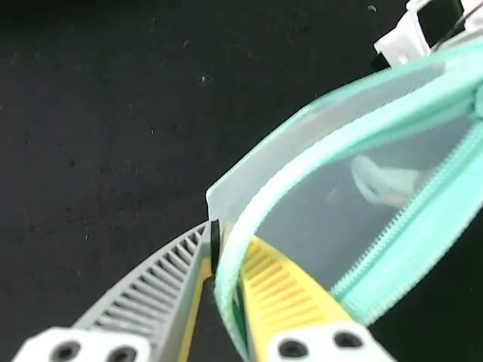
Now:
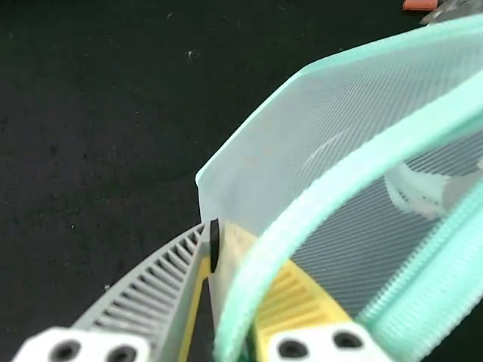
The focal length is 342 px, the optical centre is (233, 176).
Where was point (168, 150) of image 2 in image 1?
[180, 167]
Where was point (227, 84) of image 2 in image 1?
[237, 107]
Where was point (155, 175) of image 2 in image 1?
[167, 190]
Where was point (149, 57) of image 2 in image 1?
[166, 80]
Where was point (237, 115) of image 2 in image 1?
[245, 136]
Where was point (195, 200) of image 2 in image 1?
[203, 215]
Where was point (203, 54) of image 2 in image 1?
[216, 79]
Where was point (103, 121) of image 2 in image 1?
[119, 137]
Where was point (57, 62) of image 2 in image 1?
[80, 82]
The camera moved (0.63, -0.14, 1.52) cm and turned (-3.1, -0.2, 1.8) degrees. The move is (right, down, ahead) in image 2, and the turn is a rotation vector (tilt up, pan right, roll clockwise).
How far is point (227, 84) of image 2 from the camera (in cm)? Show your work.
In image 1: (237, 107)
Lens distortion: small
Without the rotation = (237, 107) rotated by (3.1, 0.2, -1.8) degrees = (236, 87)
Disparity in x = 236 - 227 = 9 px, too small to triangulate
Depth ≈ 24.7 cm
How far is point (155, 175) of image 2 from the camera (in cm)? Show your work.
In image 1: (167, 190)
Lens distortion: small
Without the rotation = (167, 190) rotated by (3.1, 0.2, -1.8) degrees = (168, 174)
Disparity in x = 168 - 155 = 13 px
Pixels from centre = 168 - 233 = -65 px
Depth = (focal length * move right - pixels from centre * move ahead) / disparity = (342 * 0.63 - (-65) * 1.52) / 13 = (215.46 - (-98.8)) / 13 = 314.26 / 13 = 24.2 cm
